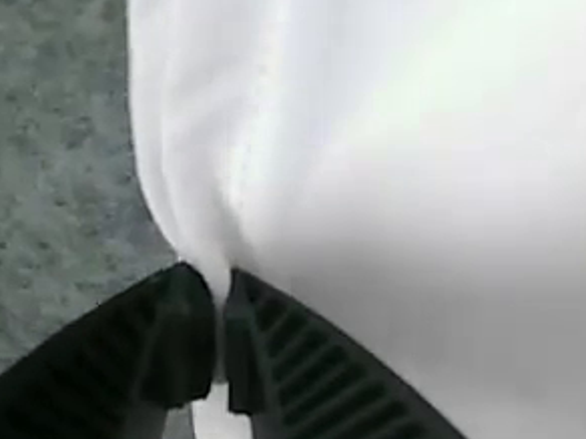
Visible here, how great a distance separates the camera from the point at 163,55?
109mm

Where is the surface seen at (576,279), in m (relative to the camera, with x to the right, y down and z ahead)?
(0.039, 0.008, 0.125)

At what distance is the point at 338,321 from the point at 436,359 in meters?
0.016

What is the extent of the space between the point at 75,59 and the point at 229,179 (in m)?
0.025

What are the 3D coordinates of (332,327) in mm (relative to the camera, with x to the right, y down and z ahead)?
(5, 13, 114)

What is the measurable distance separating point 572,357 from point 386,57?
0.187ft

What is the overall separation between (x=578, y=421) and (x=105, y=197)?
0.259 feet

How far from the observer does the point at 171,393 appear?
0.385ft

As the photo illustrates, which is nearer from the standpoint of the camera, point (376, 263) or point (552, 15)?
point (552, 15)

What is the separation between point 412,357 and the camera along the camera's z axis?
0.436 ft

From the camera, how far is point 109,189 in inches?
4.99

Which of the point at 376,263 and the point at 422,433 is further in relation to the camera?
the point at 376,263

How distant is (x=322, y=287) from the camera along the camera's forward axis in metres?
0.126

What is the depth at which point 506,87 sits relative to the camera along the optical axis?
0.108 metres

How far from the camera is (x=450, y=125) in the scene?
111 millimetres

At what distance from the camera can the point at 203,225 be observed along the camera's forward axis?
0.121 m

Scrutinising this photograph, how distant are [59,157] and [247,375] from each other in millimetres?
40

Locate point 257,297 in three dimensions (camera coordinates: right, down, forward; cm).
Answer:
(-0.5, 1.0, 12.1)

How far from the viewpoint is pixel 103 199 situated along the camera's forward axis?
128mm

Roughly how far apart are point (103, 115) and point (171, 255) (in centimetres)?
2.3
